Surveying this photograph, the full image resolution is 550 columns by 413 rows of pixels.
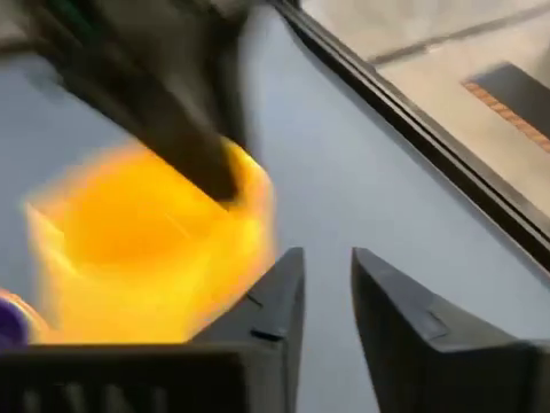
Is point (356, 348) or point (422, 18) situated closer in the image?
point (356, 348)

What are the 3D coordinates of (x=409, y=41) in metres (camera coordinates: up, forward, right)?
(0.885, 1.968, 0.726)

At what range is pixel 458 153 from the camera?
0.399 m

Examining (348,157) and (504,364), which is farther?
(348,157)

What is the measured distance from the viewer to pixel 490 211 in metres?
0.367

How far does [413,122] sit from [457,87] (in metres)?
1.590

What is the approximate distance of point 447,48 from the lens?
196.8 centimetres

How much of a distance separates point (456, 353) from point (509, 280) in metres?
0.343

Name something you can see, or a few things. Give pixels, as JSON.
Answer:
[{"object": "cup", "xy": [142, 252]}]

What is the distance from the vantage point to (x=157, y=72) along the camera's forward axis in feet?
0.396

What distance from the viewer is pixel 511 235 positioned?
35.5 centimetres

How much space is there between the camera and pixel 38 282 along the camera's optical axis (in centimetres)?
28.6

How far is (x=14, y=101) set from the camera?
1.296ft

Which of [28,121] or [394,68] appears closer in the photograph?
[28,121]

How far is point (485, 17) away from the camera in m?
2.236

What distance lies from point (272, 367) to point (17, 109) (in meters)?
0.439

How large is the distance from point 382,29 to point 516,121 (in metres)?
0.860

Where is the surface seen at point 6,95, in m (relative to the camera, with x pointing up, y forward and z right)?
(0.113, 0.399, -0.273)
